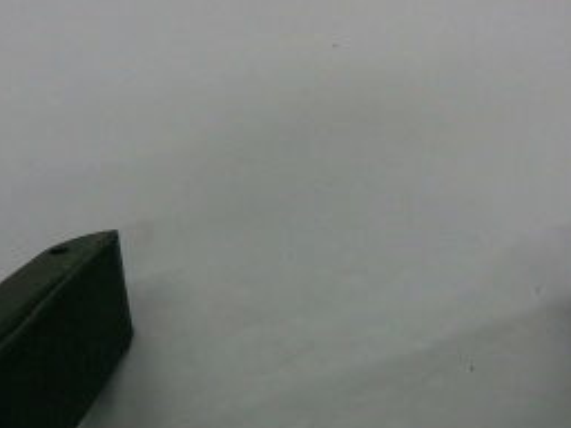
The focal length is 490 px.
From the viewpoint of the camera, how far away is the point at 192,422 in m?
0.118

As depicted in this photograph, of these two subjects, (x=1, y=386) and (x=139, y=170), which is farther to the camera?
(x=139, y=170)

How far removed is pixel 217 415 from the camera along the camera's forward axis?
0.119 m

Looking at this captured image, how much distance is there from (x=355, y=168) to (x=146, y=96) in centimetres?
6.9

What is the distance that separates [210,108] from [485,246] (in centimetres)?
9.1

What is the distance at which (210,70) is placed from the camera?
0.156 m

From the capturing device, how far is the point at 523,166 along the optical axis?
14.1 centimetres

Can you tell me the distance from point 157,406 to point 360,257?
63 mm

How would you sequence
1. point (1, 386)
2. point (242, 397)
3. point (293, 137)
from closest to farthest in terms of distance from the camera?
point (1, 386) → point (242, 397) → point (293, 137)

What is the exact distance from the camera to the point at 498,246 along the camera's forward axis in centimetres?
13.1

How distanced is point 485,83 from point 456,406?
3.93 inches

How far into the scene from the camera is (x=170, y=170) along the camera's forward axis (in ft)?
0.471

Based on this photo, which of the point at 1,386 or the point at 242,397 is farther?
the point at 242,397

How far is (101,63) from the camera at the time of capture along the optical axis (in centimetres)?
15.9

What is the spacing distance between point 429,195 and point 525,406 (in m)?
0.061

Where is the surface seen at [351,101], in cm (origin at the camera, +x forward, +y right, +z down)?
(15.1, 2.1, -3.5)

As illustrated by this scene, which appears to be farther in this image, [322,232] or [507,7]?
[507,7]

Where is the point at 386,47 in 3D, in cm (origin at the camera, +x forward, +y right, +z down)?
(15.9, 3.4, -5.5)

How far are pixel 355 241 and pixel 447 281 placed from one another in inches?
1.06

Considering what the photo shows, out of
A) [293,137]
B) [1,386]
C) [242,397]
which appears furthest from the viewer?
[293,137]

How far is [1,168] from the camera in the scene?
0.146 m

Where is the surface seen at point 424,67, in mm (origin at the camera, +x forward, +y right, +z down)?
(155, 46, -48)

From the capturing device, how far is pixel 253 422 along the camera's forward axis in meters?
0.118
